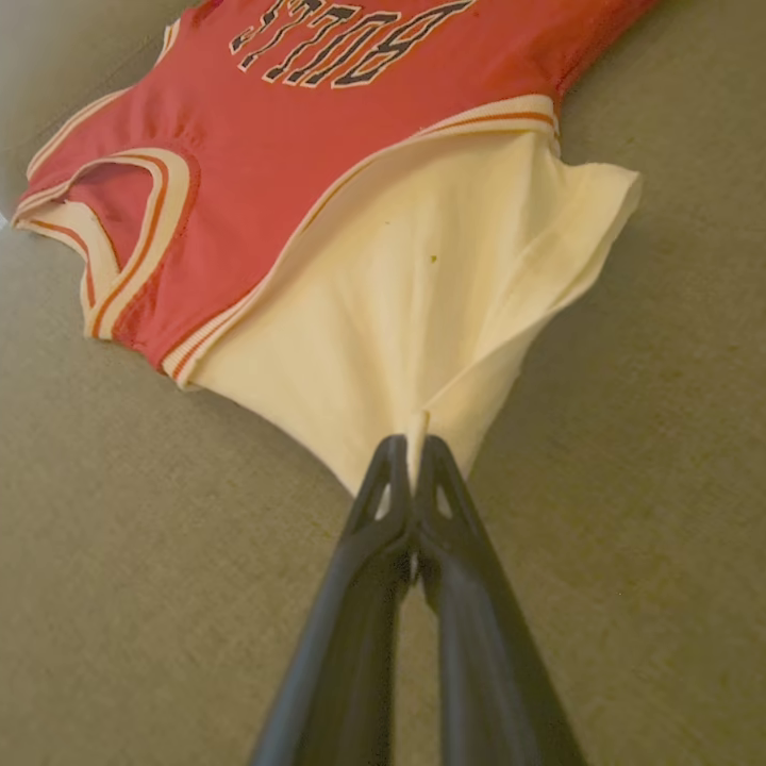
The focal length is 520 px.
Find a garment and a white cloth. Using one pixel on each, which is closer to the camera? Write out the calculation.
Garment: pixel (295, 88), depth: about 24.8 cm
White cloth: pixel (455, 246), depth: about 16.0 cm
Comparison: 16.0 < 24.8
Closer to the camera: white cloth
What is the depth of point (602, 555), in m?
0.142
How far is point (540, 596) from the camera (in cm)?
14.1
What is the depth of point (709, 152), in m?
0.178
